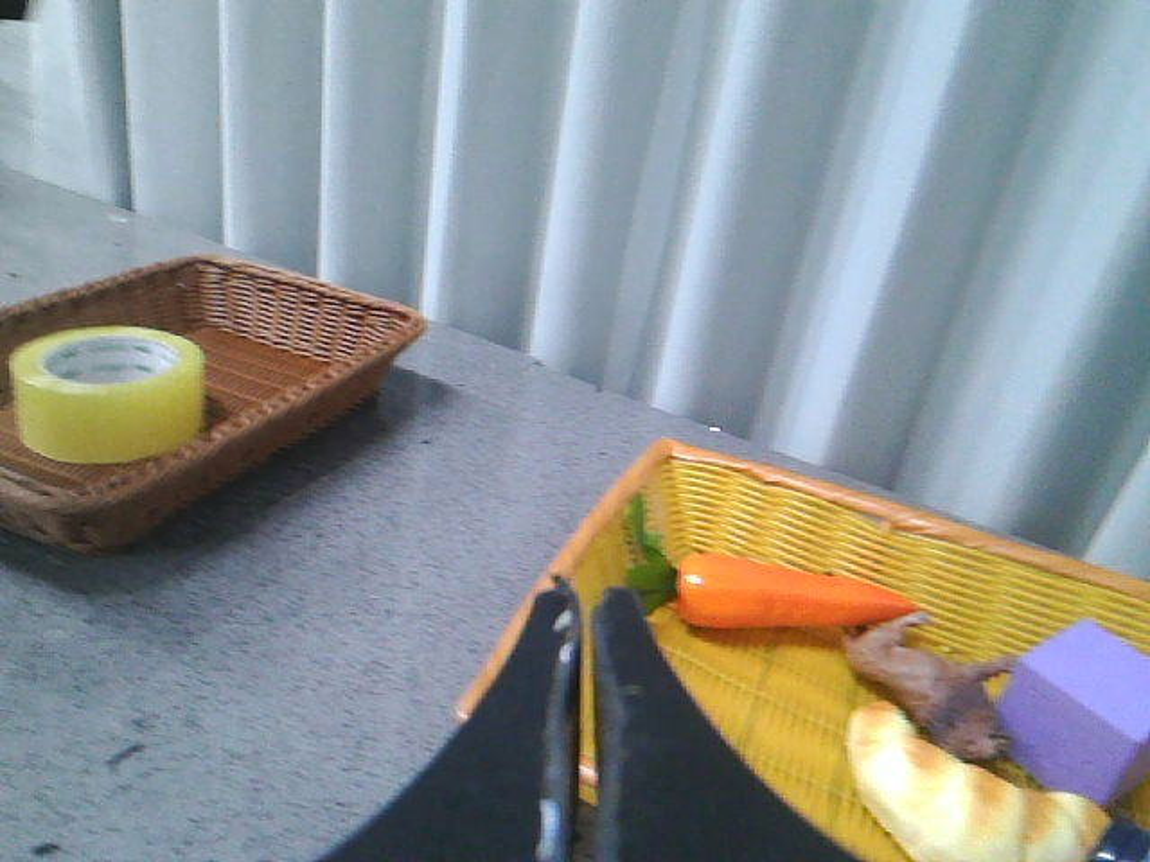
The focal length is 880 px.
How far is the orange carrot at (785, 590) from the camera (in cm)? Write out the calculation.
Real size ≈ 12.4 cm
Endpoints: (678, 590), (888, 590)
Size in the image = 888 - 678 = 210 px
Depth = focal length · real size / size in the image = 880 · 12.4 / 210 = 52.0 cm
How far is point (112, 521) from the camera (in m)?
0.472
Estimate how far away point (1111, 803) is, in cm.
41.8
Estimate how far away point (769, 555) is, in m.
0.556
